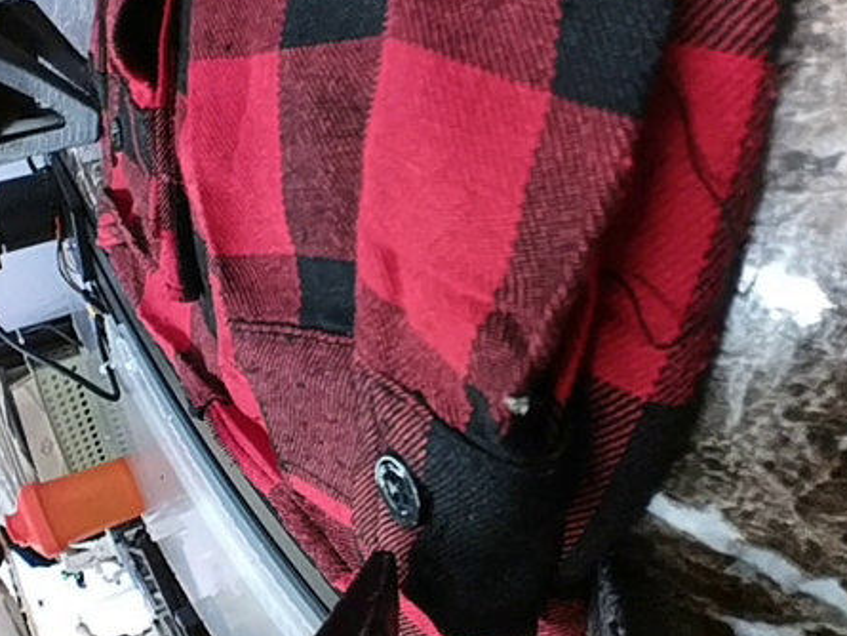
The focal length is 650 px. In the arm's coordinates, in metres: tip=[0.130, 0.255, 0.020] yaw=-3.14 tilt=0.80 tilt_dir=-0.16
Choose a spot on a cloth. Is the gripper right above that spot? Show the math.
Cloth: pixel (436, 44)
Going straight down, the gripper lands at: (495, 577)
Error right in the picture ≈ -0.005 m
Error up in the picture ≈ 0.078 m
Picture right, in the arm's axes = (cos(yaw), sin(yaw)) = (cos(-3.14), sin(-3.14)) = (-1.000, -0.002)
Picture up, in the arm's axes = (-sin(yaw), cos(yaw)) = (0.002, -1.000)
Move = error right × picture right + error up × picture up = -0.005 × (-1.000, -0.002) + 0.078 × (0.002, -1.000) = (0.005, -0.078) m
New position = tip + move = (0.130, 0.255) + (0.005, -0.078) = (0.135, 0.177) m
Distance to move = √(0.005² + (-0.078)²) = 0.078 m
Lined up (within 0.02 m)? 0.078 ≥ 0.02, so no
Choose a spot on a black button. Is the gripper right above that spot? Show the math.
Black button: pixel (393, 478)
Going straight down, the gripper lands at: (495, 577)
Error right in the picture ≈ -0.013 m
Error up in the picture ≈ 0.018 m
Picture right, in the arm's axes = (cos(yaw), sin(yaw)) = (cos(-3.14), sin(-3.14)) = (-1.000, -0.002)
Picture up, in the arm's axes = (-sin(yaw), cos(yaw)) = (0.002, -1.000)
Move = error right × picture right + error up × picture up = -0.013 × (-1.000, -0.002) + 0.018 × (0.002, -1.000) = (0.013, -0.018) m
New position = tip + move = (0.130, 0.255) + (0.013, -0.018) = (0.143, 0.237) m
Distance to move = √(0.013² + (-0.018)²) = 0.022 m
Lined up (within 0.02 m)? 0.022 ≥ 0.02, so no
